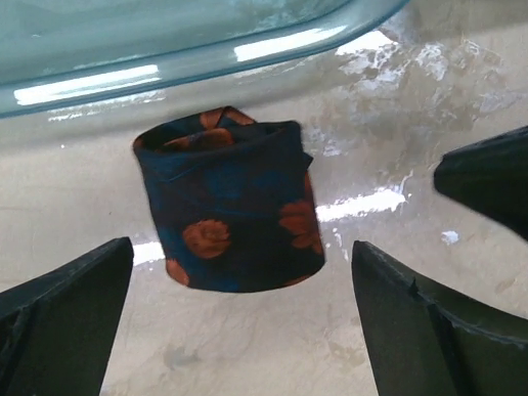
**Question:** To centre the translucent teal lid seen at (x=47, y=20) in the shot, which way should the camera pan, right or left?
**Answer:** Left

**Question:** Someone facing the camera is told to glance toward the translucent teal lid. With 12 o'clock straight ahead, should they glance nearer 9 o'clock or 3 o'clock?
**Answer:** 3 o'clock

